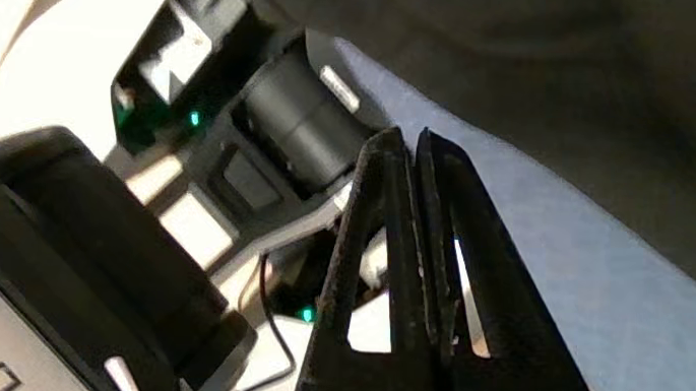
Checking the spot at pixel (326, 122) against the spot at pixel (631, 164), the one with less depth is the spot at pixel (631, 164).
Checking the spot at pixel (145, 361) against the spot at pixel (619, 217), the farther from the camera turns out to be the spot at pixel (145, 361).
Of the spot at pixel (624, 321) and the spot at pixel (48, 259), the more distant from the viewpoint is the spot at pixel (48, 259).
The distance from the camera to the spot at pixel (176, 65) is 66.5 cm.
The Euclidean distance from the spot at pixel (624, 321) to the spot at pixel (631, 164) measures 3.6 cm.
